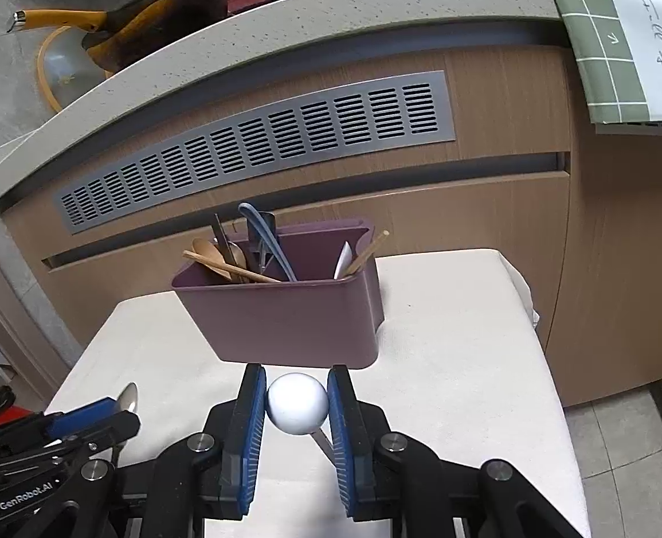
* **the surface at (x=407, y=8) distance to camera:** 0.268 m
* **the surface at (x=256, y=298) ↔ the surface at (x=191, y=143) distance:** 0.232 m
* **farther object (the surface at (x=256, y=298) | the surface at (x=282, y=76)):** The surface at (x=282, y=76)
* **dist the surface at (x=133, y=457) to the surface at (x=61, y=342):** 0.514 m
